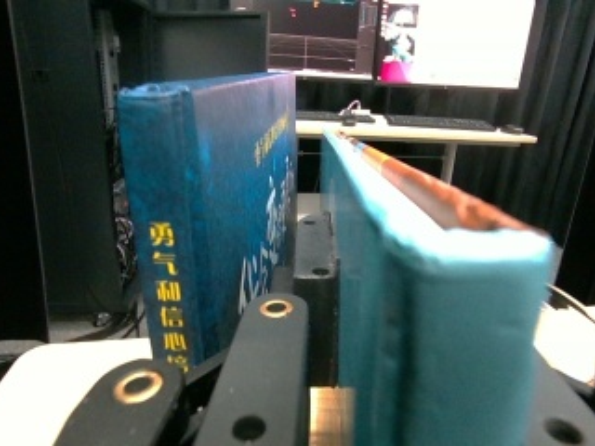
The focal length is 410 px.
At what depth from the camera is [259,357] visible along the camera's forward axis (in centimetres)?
6.5

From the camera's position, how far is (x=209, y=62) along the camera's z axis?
156.8 cm

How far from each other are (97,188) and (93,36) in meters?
0.458

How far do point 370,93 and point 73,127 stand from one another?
4.182ft

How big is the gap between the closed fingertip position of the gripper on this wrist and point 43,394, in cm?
40.0

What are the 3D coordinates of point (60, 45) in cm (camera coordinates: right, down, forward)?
(-67.6, -50.7, 117.0)

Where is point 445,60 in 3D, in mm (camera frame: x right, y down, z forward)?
(627, -689, 1682)

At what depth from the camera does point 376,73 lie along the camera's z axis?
1.698m

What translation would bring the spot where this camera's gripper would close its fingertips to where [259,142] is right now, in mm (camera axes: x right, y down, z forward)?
(-25, -32, 8)

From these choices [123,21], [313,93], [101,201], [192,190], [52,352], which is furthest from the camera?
[313,93]

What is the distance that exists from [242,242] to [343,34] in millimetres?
1752

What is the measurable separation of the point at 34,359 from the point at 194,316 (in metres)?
0.462

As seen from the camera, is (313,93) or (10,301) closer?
(10,301)

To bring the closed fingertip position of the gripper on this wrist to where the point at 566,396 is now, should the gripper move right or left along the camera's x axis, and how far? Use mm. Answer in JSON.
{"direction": "right", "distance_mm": 24}

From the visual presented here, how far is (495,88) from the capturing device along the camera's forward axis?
1.723m

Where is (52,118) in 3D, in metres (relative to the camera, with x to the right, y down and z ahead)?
(-0.733, -0.316, 1.231)

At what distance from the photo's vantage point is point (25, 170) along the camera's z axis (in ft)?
3.477

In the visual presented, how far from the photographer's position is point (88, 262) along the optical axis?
1.419 m

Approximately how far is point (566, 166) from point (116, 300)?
2393 millimetres

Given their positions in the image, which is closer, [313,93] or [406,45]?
[406,45]

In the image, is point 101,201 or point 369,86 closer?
point 101,201

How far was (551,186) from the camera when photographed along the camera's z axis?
229.1 cm

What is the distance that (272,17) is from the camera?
159.6cm

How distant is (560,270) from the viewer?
1.358m

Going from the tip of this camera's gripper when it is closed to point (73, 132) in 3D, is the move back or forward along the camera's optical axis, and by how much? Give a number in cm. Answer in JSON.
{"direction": "forward", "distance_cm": 114.2}

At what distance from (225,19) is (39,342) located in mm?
1251

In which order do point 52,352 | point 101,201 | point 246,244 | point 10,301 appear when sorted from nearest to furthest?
point 246,244, point 52,352, point 10,301, point 101,201
